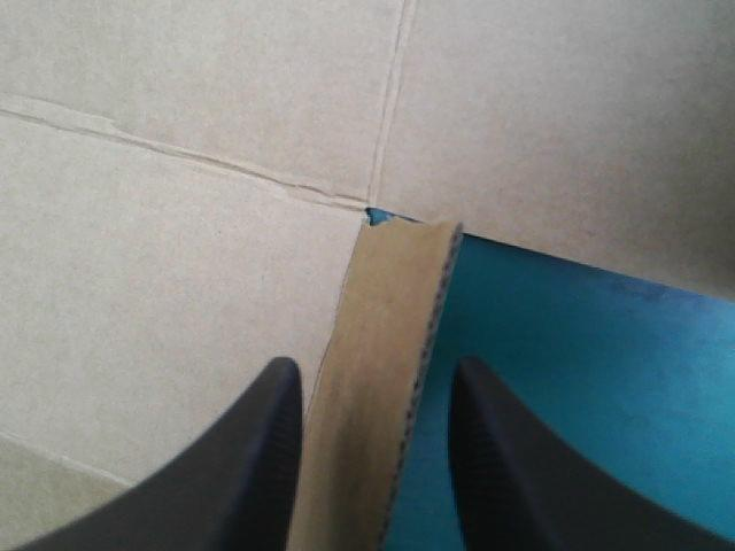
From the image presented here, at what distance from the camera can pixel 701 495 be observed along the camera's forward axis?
0.487ft

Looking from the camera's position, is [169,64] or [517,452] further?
[169,64]

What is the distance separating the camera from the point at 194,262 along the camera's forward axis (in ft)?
0.597

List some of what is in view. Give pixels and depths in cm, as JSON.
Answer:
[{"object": "box floor", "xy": [173, 288], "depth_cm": 18.5}]

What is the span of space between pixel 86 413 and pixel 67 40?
4.94 inches

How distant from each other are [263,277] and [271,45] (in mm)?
69

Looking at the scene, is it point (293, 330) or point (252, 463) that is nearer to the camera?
point (252, 463)

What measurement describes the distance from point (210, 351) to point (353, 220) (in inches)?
2.54

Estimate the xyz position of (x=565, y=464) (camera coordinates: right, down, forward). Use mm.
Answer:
(28, 30, 79)

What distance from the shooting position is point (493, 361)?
15.9 centimetres

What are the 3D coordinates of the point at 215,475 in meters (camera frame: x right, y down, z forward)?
(-0.020, 0.030, 0.076)

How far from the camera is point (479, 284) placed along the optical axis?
6.22 inches

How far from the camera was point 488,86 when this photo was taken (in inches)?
5.99

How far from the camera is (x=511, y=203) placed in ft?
0.504

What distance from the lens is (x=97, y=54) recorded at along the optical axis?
18.4 cm

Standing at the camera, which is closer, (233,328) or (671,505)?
(671,505)

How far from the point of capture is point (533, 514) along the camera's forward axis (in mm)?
67

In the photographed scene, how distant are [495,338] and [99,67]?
0.150 m
